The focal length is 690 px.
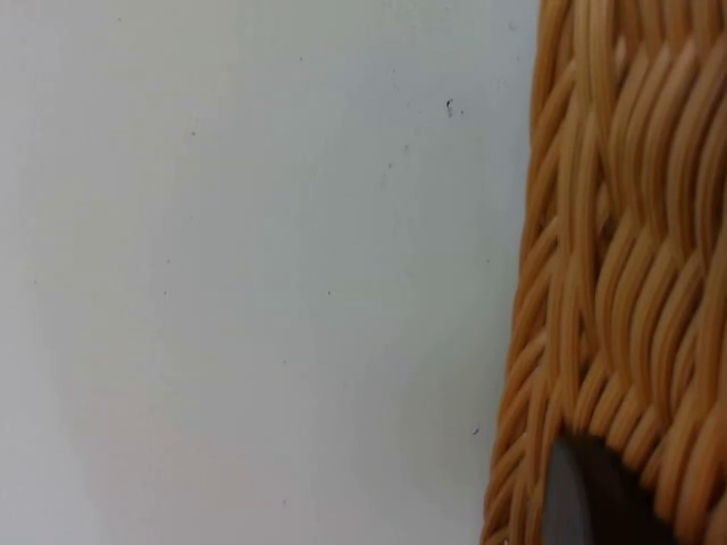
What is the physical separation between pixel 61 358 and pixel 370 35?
0.13 meters

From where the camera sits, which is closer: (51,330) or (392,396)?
(51,330)

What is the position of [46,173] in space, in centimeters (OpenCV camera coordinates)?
(-8.3, -2.9, 18.2)

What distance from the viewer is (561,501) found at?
0.358ft

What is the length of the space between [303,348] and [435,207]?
0.216 feet

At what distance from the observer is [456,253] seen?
9.78 inches

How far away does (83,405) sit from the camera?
199 mm

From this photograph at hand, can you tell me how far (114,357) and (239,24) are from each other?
10.1 cm

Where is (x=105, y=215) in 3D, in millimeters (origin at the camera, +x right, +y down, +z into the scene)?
(-71, -19, 191)

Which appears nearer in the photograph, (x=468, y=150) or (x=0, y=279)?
(x=0, y=279)

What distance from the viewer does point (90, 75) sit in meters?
0.18

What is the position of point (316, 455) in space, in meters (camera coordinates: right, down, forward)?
(-0.018, 0.058, 0.239)

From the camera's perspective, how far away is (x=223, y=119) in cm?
20.1

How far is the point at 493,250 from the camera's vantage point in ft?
0.84

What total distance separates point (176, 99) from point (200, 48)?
16 mm

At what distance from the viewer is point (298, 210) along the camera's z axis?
0.713 ft

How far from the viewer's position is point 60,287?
18.9 cm

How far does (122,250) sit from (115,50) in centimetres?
5.3

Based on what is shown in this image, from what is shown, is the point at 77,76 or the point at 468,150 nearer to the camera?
the point at 77,76

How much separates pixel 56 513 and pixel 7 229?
0.08 m

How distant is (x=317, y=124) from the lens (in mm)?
214
